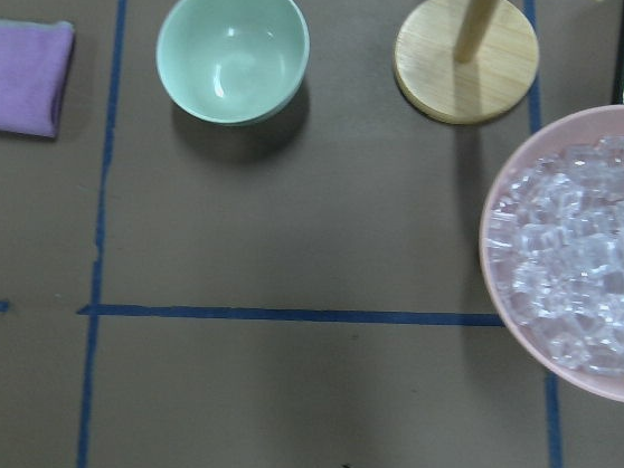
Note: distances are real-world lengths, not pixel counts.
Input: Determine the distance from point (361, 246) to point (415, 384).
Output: about 12.6cm
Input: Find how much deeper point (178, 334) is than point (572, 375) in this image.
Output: about 11.9cm
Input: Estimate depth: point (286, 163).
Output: about 48.2cm
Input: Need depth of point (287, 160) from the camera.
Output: about 48.2cm
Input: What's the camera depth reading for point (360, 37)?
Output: about 49.2cm
